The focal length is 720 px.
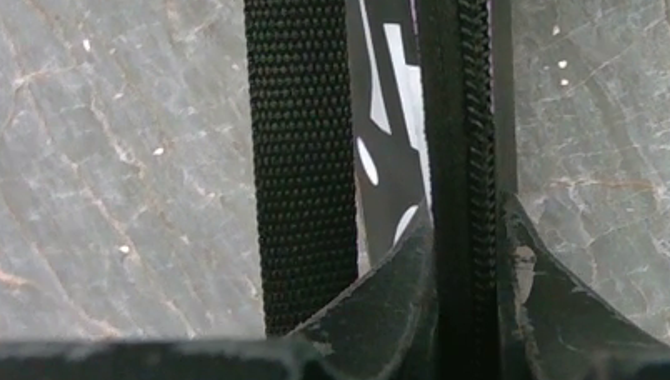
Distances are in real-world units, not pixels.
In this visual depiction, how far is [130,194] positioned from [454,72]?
324 millimetres

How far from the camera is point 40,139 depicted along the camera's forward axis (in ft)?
1.34

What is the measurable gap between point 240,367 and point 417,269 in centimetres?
6.8

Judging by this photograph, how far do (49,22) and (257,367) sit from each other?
361mm

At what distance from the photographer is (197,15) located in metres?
0.32

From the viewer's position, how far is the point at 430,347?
7.4cm

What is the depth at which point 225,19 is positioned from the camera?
0.31 metres

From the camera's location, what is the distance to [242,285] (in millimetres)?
406

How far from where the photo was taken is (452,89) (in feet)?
0.34

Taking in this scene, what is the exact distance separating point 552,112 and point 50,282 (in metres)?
0.34

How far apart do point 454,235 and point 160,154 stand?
0.29 m

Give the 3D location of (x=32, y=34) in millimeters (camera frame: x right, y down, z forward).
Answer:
(-140, -75, 370)

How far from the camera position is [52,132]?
402 millimetres

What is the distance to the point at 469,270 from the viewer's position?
108 millimetres

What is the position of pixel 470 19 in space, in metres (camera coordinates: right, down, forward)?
(0.019, -0.024, 0.100)

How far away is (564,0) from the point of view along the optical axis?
243 mm

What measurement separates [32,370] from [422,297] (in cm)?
6.0

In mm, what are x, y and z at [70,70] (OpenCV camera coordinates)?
(-123, -58, 372)
